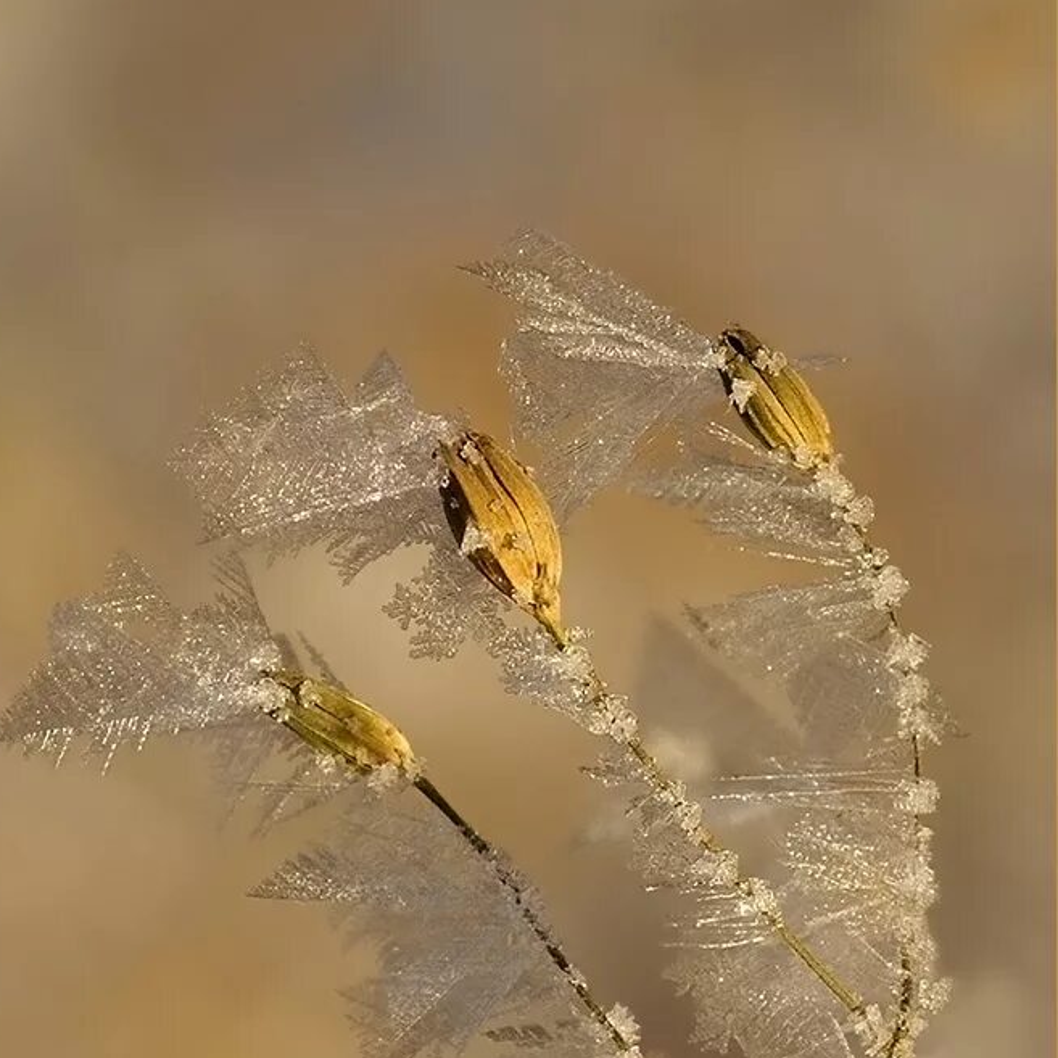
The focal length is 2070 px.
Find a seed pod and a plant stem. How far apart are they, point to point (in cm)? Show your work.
Seed pod: pixel (504, 525), depth ≈ 10.5 cm
Plant stem: pixel (815, 965), depth ≈ 10.9 cm
Offset across the image ≈ 2.8 cm
Depth offset = 10.9 − 10.5 = 0.4 cm
Total distance = √(offset across the image² + depth offset²) = √(2.8² + 0.4²) = 2.8 cm
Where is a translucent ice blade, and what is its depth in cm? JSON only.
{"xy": [139, 665], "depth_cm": 10.9}
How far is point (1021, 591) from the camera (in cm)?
13.5
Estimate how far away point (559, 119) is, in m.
0.137
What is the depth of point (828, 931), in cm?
11.5
